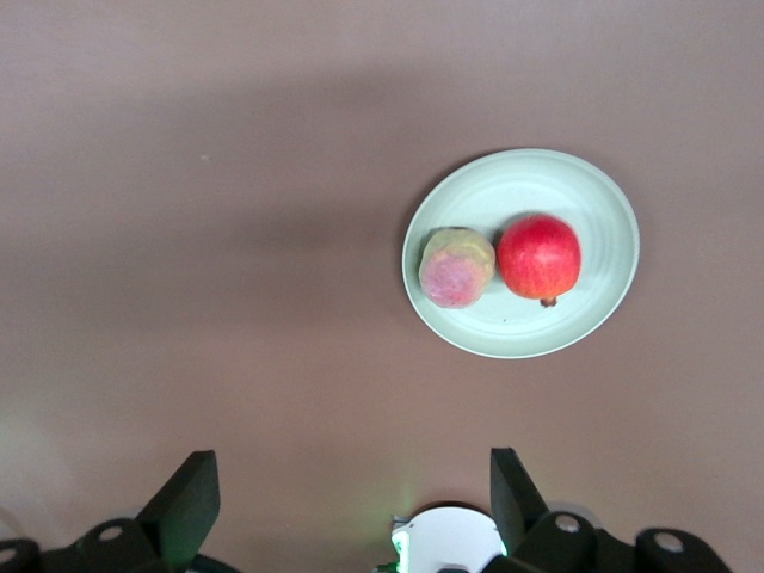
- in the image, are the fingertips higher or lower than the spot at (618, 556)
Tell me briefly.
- In the image, the fingertips appear higher than the spot at (618, 556).
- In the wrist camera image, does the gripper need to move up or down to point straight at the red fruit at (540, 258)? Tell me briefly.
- Go up to aim at the red fruit at (540, 258).
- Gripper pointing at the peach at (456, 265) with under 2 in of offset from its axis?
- No.
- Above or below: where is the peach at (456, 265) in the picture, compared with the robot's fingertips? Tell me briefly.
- The peach at (456, 265) appears above the robot's fingertips in the picture.
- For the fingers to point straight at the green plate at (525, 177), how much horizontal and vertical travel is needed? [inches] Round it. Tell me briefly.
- 6 in right and 5 in up in the gripper's frame.
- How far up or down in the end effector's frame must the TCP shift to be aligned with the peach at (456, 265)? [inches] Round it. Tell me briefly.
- Move the gripper 2 in up.
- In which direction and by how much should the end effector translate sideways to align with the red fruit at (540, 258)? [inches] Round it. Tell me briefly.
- Around 6 in right.
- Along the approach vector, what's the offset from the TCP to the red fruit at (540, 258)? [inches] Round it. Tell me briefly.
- 10 in in the pointing direction.
